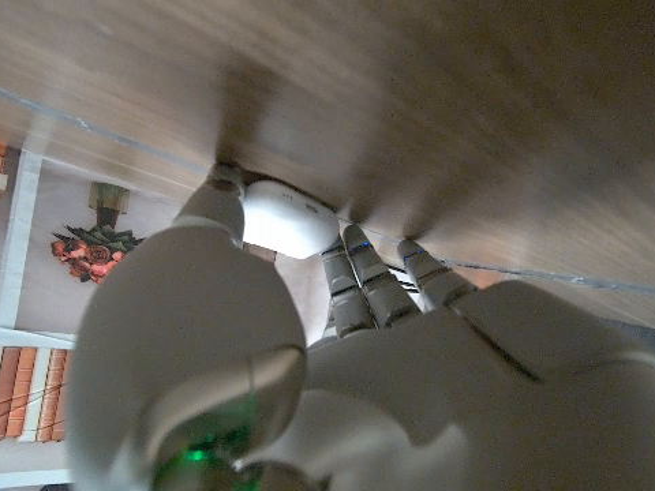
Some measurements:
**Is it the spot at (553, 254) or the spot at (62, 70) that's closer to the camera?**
the spot at (62, 70)

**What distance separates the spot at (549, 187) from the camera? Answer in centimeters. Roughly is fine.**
8 cm

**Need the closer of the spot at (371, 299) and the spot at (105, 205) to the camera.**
the spot at (371, 299)

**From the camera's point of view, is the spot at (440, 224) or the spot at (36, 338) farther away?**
the spot at (36, 338)

